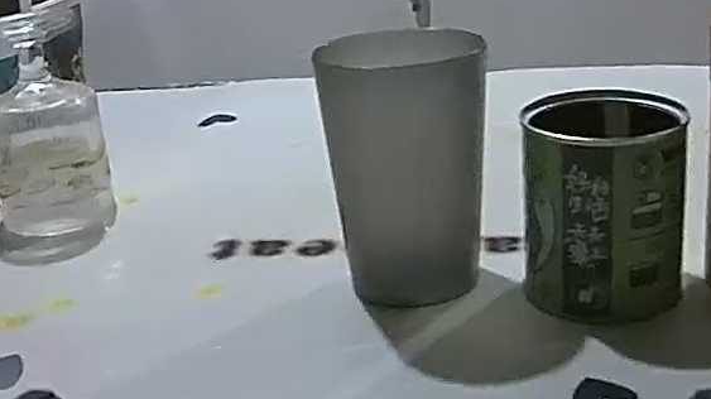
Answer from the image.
Operator: The green tin — how wide is it in reality?
Robot: I'd put it at 67 mm.
Operator: Determine the distance from the frosted grey tumbler at pixel (x=400, y=95) to the green tin at pixel (x=604, y=158).
Robot: 85 mm
Operator: Before the grasp: does the frosted grey tumbler at pixel (x=400, y=95) fit within a 40 mm grip aperture? Answer yes or no.
Robot: no
Operator: What size is the frosted grey tumbler at pixel (x=400, y=95) along its longest edge?
Robot: 126 mm.
Operator: At what distance from the camera does the frosted grey tumbler at pixel (x=400, y=95) appear?
Robot: Close to 380 mm.
Operator: Checking: how far is the green tin from my camera right now?
Robot: Its depth is about 362 mm.
